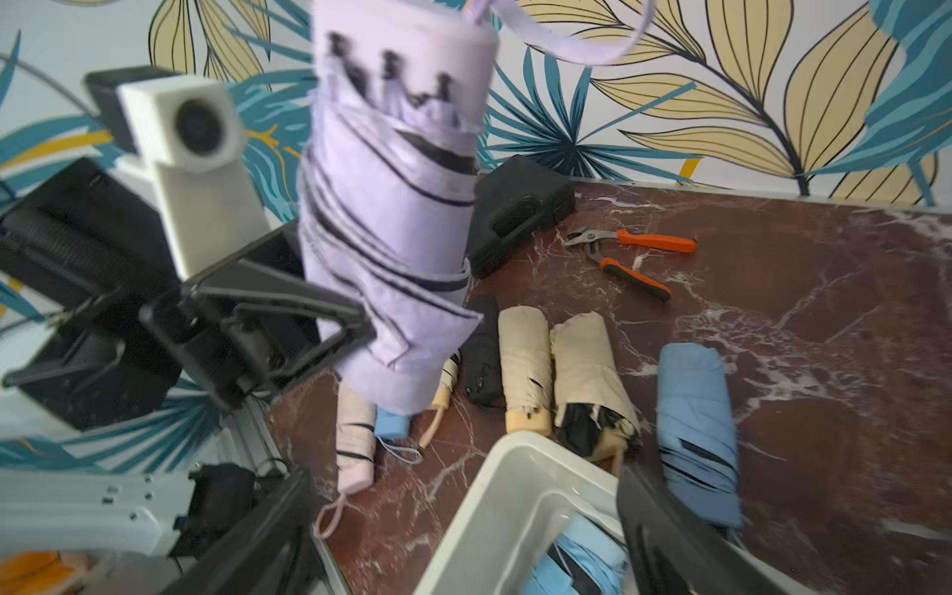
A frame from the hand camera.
How would the gripper need to translate, in its own coordinates, for its tips to touch the folded lilac umbrella at pixel (391, 205)?
A) right: 2.4 centimeters / up: 6.5 centimeters / forward: 4.0 centimeters B) right: 2.4 centimeters / down: 6.5 centimeters / forward: 4.0 centimeters C) left: 2.4 centimeters / up: 6.5 centimeters / forward: 4.0 centimeters D) left: 2.4 centimeters / down: 6.5 centimeters / forward: 4.0 centimeters
C
